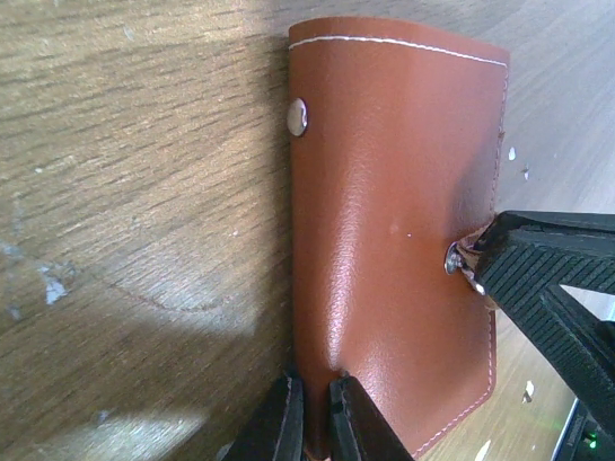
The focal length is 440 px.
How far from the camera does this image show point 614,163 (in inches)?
13.83

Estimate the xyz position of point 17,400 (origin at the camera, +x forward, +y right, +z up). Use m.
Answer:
(0.058, -0.038, -0.023)

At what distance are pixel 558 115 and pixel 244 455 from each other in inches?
8.88

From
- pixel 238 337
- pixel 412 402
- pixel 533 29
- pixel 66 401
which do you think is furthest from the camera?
pixel 533 29

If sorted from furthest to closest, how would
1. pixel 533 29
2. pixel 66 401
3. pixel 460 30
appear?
pixel 533 29
pixel 460 30
pixel 66 401

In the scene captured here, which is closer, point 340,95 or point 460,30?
point 340,95

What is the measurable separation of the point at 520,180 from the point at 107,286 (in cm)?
17.8

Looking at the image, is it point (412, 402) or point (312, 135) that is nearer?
point (312, 135)

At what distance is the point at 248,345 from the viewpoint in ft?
0.28

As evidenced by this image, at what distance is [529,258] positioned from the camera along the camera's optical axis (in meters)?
0.10

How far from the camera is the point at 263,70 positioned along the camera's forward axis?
8.1cm

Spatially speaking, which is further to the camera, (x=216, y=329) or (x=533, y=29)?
(x=533, y=29)

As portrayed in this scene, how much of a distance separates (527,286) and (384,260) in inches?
1.51

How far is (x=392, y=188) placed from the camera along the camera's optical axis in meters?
0.09

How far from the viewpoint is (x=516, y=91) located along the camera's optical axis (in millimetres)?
174

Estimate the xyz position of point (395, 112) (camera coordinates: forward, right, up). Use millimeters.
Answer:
(83, 16, 22)

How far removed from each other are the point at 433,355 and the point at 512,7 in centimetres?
12.9

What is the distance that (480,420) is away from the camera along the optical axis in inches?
7.70

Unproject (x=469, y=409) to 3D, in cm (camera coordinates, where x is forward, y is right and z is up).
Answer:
(13.8, 5.2, -5.7)

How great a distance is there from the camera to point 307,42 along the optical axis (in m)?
0.07

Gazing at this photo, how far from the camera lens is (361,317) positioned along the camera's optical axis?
0.289 feet

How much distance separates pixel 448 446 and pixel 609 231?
0.370 feet

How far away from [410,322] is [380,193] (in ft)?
0.11
